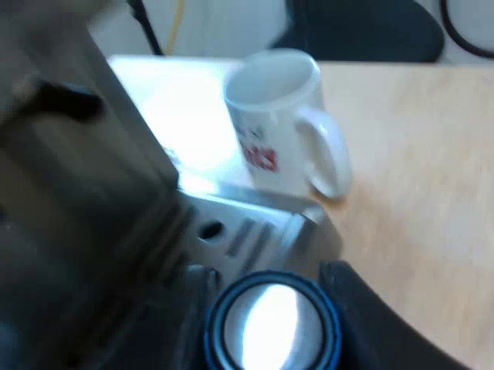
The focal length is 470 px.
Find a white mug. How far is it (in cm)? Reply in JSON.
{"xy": [292, 142], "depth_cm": 36.7}
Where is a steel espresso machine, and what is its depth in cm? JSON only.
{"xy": [131, 270], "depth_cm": 31.5}
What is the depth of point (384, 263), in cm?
34.0
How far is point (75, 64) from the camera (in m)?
0.28
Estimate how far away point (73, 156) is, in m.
0.29
